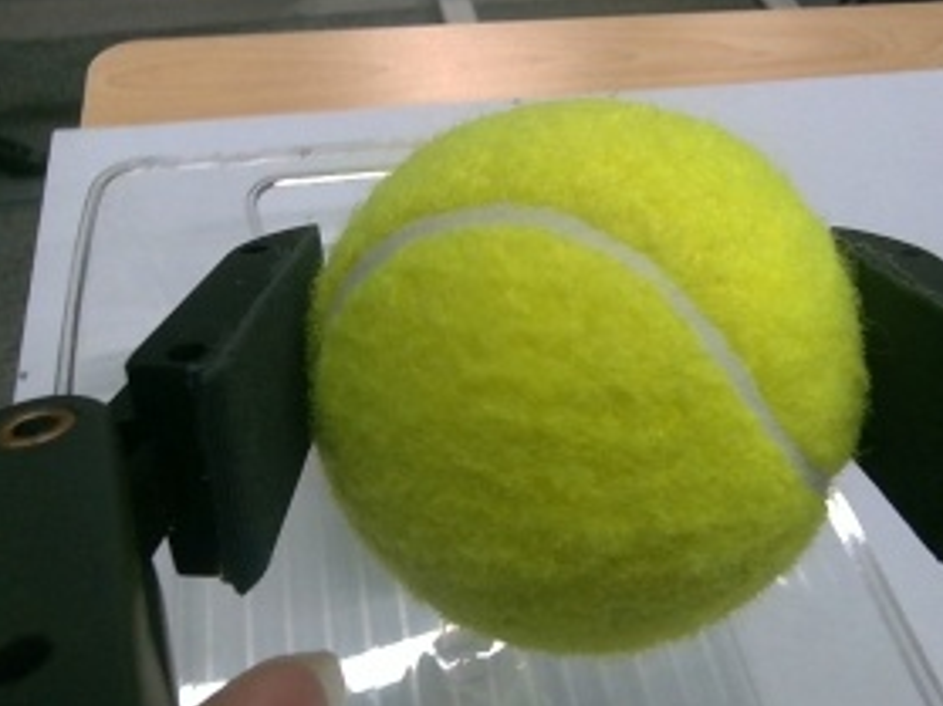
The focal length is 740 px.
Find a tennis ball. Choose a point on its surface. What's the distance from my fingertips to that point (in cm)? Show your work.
Where the fingertips would meet: at (555, 309), depth ≈ 10.8 cm
Tennis ball: at (589, 376), depth ≈ 7.6 cm
Forward = object depth - fingertip depth = 7.6 - 10.8 = -3.2 cm
Right of the fingertips ≈ 0.2 cm
Down from the fingertips ≈ 0.8 cm
Straight-line distance = sqrt(forward^2 + right^2 + down^2) = sqrt((-3.2)^2 + 0.2^2 + 0.8^2) = 3.3 cm
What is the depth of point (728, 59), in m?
0.436
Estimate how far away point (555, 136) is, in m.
0.084
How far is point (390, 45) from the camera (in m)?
0.409
